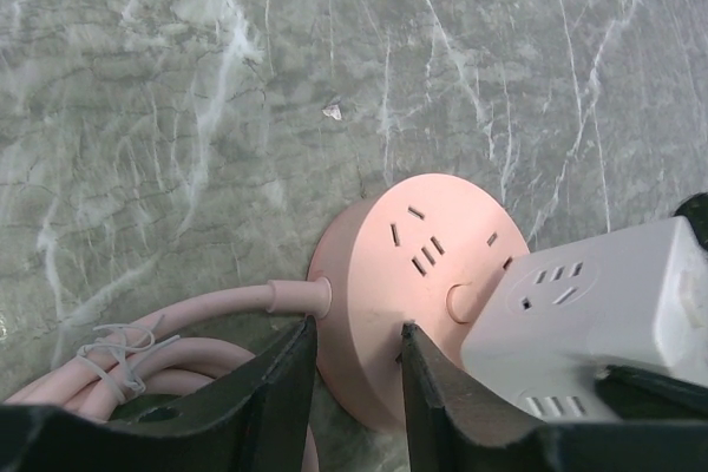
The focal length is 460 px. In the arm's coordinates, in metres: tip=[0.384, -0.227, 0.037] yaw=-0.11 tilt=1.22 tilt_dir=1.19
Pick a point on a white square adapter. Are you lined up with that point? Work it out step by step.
White square adapter: pixel (628, 296)
Going straight down, the gripper lands at: (357, 331)
Offset right in the image: about 0.040 m
Offset up in the image: about 0.005 m
Image right, in the arm's axes = (cos(yaw), sin(yaw)) = (cos(-0.11), sin(-0.11)) = (0.994, -0.110)
Image up, in the arm's axes = (-sin(yaw), cos(yaw)) = (0.110, 0.994)
Move = offset right * image right + offset up * image up = 0.040 * (0.994, -0.110) + 0.005 * (0.110, 0.994) = (0.040, 0.001) m
New position = tip + move = (0.384, -0.227) + (0.040, 0.001) = (0.424, -0.226) m
Length of the move = sqrt(0.040^2 + 0.001^2) = 0.040 m
Lined up (within 0.02 m)? 0.040 >= 0.02, so no
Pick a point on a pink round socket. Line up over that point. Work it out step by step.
Pink round socket: pixel (418, 253)
Going straight down, the gripper lands at: (357, 331)
Offset right in the image: about 0.020 m
Offset up in the image: about 0.028 m
Image right, in the arm's axes = (cos(yaw), sin(yaw)) = (cos(-0.11), sin(-0.11)) = (0.994, -0.110)
Image up, in the arm's axes = (-sin(yaw), cos(yaw)) = (0.110, 0.994)
Move = offset right * image right + offset up * image up = 0.020 * (0.994, -0.110) + 0.028 * (0.110, 0.994) = (0.023, 0.026) m
New position = tip + move = (0.384, -0.227) + (0.023, 0.026) = (0.407, -0.201) m
Length of the move = sqrt(0.023^2 + 0.026^2) = 0.035 m
Lined up before the move (within 0.02 m)? 0.035 >= 0.02, so no
